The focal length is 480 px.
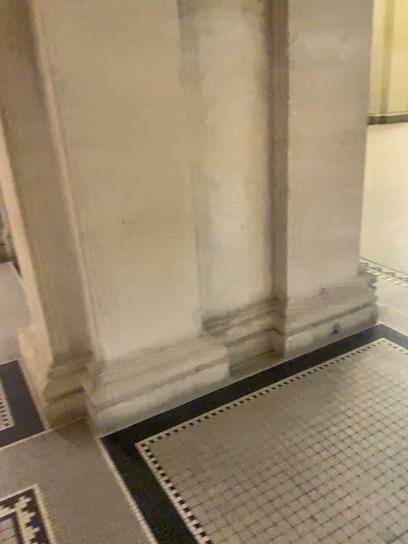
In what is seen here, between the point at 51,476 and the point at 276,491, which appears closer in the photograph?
the point at 276,491

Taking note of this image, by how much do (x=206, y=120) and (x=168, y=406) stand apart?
138cm

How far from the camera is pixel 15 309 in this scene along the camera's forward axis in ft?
11.5

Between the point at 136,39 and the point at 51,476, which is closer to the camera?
the point at 136,39

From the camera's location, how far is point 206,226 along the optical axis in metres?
2.40

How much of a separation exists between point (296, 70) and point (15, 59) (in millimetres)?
1260

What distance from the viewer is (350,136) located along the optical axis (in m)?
2.55

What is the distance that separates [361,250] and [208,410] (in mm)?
2433

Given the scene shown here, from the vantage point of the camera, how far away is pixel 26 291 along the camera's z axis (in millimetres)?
2190

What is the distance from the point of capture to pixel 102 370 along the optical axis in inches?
86.3

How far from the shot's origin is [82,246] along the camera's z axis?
201 cm

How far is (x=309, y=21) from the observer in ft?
7.24

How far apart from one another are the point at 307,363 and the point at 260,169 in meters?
1.08

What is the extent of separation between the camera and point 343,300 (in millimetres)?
2857

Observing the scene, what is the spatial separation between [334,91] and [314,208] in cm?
60

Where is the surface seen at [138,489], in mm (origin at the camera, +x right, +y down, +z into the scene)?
(-255, 852, 1890)

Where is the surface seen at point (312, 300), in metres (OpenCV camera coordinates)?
(0.62, 0.16, 2.76)

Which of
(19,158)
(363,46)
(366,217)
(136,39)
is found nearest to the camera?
(136,39)

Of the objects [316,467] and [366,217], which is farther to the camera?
[366,217]

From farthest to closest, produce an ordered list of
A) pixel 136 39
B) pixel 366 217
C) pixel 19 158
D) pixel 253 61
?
1. pixel 366 217
2. pixel 253 61
3. pixel 19 158
4. pixel 136 39

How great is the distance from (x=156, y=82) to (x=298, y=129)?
2.66 ft

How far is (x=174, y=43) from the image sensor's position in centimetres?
193

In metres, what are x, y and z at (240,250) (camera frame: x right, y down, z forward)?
(0.19, -0.11, 2.56)
